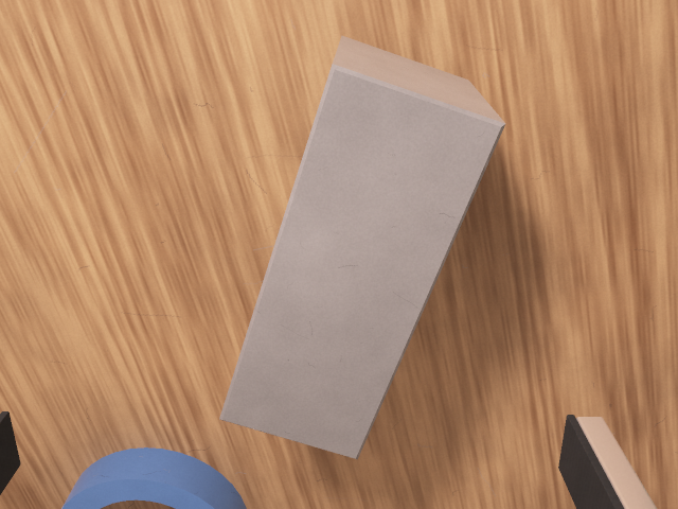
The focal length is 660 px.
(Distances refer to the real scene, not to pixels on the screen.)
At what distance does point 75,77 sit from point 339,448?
189 mm

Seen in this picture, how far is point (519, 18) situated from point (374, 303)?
0.13m

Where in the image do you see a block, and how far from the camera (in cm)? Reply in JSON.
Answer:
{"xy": [359, 246], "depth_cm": 21.8}

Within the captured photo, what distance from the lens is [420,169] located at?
0.21 meters

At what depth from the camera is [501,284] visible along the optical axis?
0.31 meters

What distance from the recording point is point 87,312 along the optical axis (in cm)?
32.8

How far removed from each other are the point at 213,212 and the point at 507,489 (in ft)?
0.72

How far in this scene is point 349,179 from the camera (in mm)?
208

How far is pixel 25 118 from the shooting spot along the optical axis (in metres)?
0.29

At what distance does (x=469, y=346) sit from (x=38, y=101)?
8.99 inches

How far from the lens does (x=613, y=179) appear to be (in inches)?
11.42

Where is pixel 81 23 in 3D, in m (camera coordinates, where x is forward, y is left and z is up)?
(0.272, 0.106, 0.095)

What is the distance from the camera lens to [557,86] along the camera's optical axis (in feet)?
0.90

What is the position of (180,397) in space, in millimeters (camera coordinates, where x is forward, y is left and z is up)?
(346, 83, -75)

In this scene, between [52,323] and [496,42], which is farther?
[52,323]

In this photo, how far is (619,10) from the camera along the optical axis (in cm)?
26.2

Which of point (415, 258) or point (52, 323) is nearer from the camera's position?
point (415, 258)
